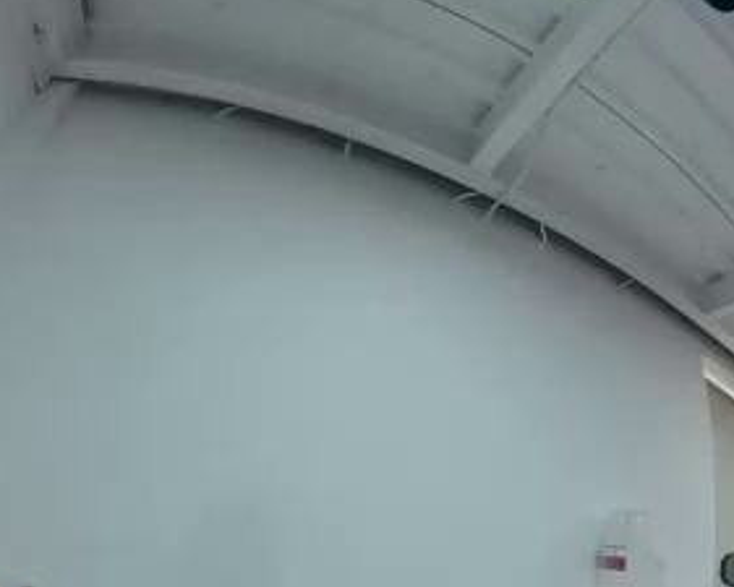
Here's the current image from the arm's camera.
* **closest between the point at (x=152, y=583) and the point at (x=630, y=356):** the point at (x=152, y=583)
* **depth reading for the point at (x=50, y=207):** 1.29m
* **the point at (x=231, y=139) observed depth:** 1.72m
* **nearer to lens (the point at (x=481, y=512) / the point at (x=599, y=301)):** the point at (x=481, y=512)
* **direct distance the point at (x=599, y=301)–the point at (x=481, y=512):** 1.45m
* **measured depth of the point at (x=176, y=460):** 1.00m
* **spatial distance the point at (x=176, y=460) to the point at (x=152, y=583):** 0.37m
